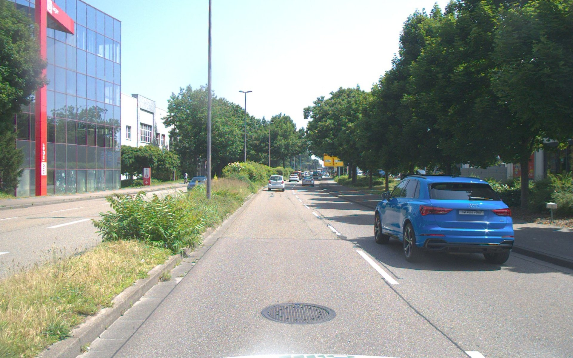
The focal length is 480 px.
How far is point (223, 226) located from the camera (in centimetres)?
1497

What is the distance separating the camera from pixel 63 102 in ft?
149

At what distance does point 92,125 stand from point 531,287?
49.4 m

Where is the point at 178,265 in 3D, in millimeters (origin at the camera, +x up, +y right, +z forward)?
(-1458, -1927, 8277)

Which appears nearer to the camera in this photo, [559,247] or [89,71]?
[559,247]

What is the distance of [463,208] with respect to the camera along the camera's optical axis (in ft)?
24.9

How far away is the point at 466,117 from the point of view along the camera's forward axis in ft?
61.1

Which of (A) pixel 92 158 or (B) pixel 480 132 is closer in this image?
(B) pixel 480 132

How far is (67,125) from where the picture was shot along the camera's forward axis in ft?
151

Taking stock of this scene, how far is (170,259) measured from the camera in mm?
8233

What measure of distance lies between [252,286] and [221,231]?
22.7 feet

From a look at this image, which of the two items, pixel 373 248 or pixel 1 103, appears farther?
pixel 1 103

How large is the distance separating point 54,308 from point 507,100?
11531 millimetres

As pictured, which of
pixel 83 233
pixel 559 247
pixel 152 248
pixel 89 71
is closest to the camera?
pixel 152 248

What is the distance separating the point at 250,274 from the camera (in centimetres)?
768

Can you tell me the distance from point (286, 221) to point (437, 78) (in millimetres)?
8133

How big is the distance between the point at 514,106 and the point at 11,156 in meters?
31.1

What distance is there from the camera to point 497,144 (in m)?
19.2

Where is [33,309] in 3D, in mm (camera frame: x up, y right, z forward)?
(-1184, -2398, 4485)

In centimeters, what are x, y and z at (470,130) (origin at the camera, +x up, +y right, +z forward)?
(177, 728, 1959)

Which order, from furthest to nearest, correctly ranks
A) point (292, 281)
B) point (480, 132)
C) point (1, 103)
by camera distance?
1. point (1, 103)
2. point (480, 132)
3. point (292, 281)

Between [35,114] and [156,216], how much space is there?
34519mm

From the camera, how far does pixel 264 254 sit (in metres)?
9.71
